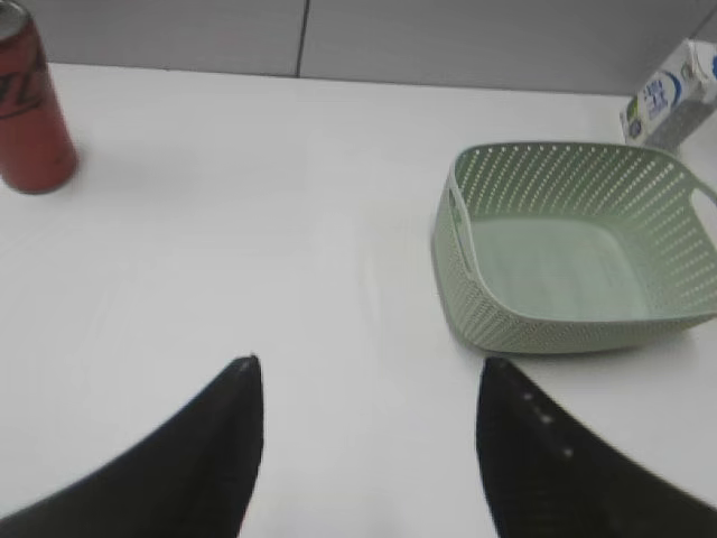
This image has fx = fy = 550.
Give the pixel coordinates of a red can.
(33,105)
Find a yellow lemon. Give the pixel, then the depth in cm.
not found
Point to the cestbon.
no cestbon in this image
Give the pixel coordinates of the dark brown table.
no dark brown table in view
